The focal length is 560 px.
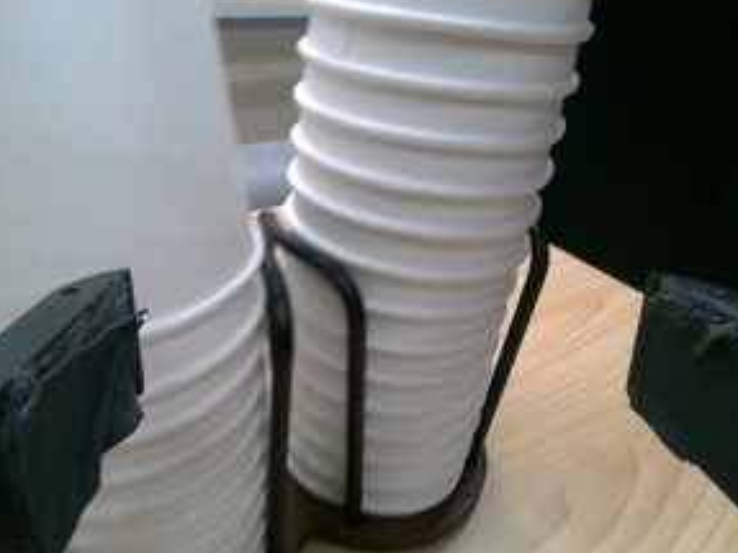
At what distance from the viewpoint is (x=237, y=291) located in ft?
0.451

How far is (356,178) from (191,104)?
0.190 ft

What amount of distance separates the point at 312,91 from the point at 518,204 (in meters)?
0.071

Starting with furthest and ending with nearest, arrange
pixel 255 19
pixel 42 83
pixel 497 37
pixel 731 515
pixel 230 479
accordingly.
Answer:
pixel 255 19 > pixel 731 515 > pixel 230 479 > pixel 497 37 > pixel 42 83

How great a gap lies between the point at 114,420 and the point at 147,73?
65 mm

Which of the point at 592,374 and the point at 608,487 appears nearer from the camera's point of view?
the point at 608,487

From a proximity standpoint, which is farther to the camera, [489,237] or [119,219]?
[489,237]

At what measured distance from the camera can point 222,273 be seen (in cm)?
13.2

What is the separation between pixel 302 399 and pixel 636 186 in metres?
1.158

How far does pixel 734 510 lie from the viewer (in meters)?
0.269

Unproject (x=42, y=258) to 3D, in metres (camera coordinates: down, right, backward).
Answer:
(-0.004, -0.064, -0.105)

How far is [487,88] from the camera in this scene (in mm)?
146

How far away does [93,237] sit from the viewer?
0.107 metres

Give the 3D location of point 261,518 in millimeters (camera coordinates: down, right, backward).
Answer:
(84, -38, -190)

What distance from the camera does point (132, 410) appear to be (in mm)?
91

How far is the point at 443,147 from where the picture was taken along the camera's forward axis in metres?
0.152

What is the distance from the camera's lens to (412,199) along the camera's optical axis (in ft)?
0.527

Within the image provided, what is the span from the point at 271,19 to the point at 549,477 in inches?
60.97

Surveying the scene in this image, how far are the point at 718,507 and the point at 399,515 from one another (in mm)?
155

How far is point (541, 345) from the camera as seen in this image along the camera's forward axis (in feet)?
1.197

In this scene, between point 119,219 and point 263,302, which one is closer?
point 119,219

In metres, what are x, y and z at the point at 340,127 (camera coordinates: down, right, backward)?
(-0.042, -0.008, -0.159)

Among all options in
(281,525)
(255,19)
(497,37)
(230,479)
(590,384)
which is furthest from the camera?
(255,19)
